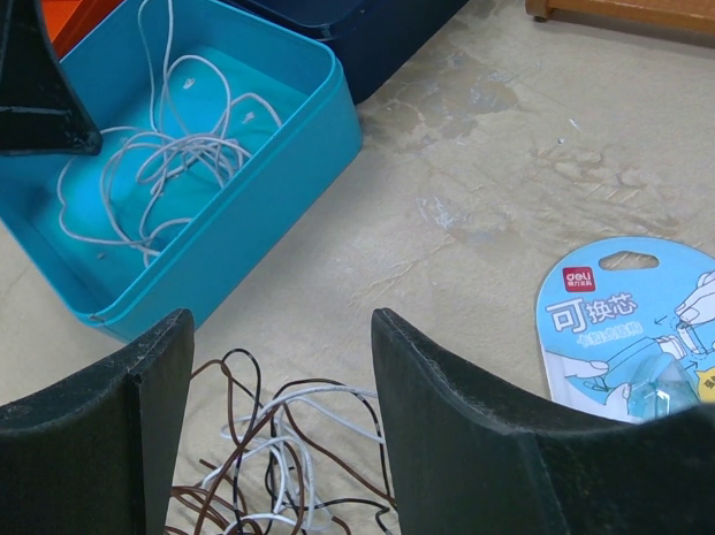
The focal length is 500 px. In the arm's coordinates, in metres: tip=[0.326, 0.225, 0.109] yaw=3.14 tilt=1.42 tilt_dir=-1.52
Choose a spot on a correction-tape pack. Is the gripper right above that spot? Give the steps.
Correction-tape pack: pixel (652, 325)
Going straight down, the gripper lands at: (353, 399)
Gap right in the picture ≈ 0.127 m
Gap up in the picture ≈ 0.019 m
Picture right, in the arm's axes = (cos(yaw), sin(yaw)) = (cos(3.14), sin(3.14)) = (-1.000, 0.002)
Picture up, in the arm's axes = (-sin(yaw), cos(yaw)) = (-0.002, -1.000)
Move = gap right × picture right + gap up × picture up = 0.127 × (-1.000, 0.002) + 0.019 × (-0.002, -1.000) = (-0.127, -0.019) m
Goal = tip + move = (0.326, 0.225) + (-0.127, -0.019) = (0.199, 0.206) m
Distance to move = √((-0.127)² + (-0.019)²) = 0.128 m
Lined up (within 0.02 m)? 0.128 ≥ 0.02, so no
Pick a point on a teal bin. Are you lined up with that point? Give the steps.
Teal bin: pixel (211, 265)
Going straight down, the gripper lands at: (353, 399)
Gap right in the picture ≈ -0.060 m
Gap up in the picture ≈ 0.064 m
Picture right, in the arm's axes = (cos(yaw), sin(yaw)) = (cos(3.14), sin(3.14)) = (-1.000, 0.002)
Picture up, in the arm's axes = (-sin(yaw), cos(yaw)) = (-0.002, -1.000)
Move = gap right × picture right + gap up × picture up = -0.060 × (-1.000, 0.002) + 0.064 × (-0.002, -1.000) = (0.060, -0.064) m
Goal = tip + move = (0.326, 0.225) + (0.060, -0.064) = (0.386, 0.161) m
Distance to move = √(0.060² + (-0.064)²) = 0.088 m
Lined up (within 0.02 m)? 0.088 ≥ 0.02, so no
